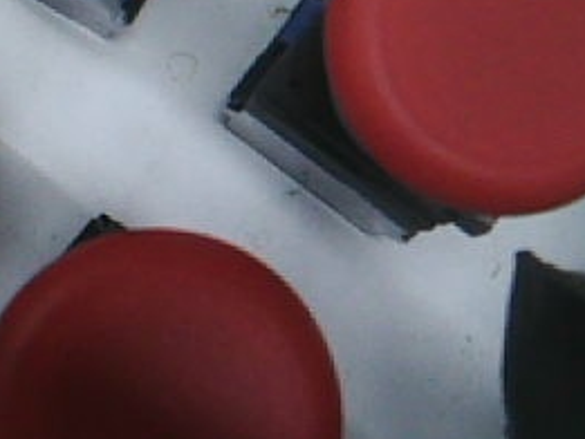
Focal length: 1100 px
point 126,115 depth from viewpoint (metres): 0.188
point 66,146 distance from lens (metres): 0.185
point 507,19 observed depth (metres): 0.121
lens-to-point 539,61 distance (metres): 0.122
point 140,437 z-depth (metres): 0.112
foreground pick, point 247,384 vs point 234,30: point 247,384
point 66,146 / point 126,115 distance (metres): 0.012
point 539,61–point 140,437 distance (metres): 0.058
